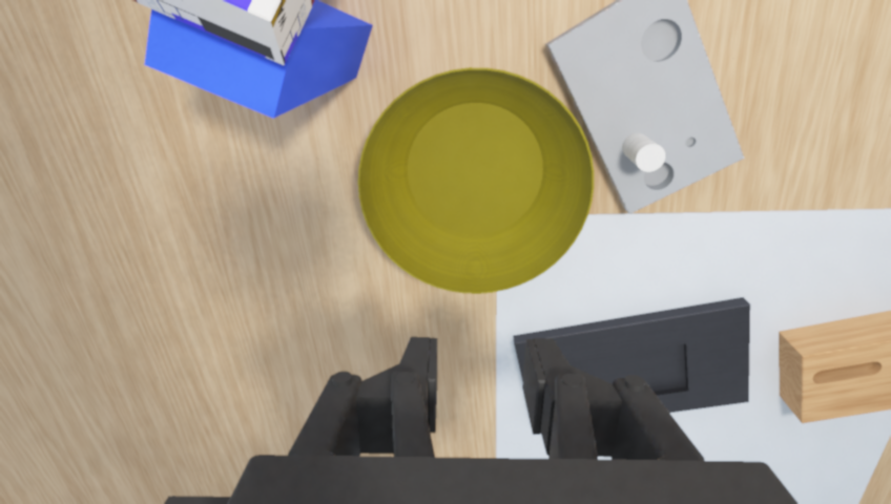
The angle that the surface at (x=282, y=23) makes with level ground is 90 degrees.
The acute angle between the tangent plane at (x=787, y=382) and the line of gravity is 0 degrees.
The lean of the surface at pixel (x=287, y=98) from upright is 0 degrees.
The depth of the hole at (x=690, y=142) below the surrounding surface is 0.004 m.
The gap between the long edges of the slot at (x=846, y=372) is 0.012 m.
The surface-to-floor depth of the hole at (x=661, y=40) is 0.007 m.
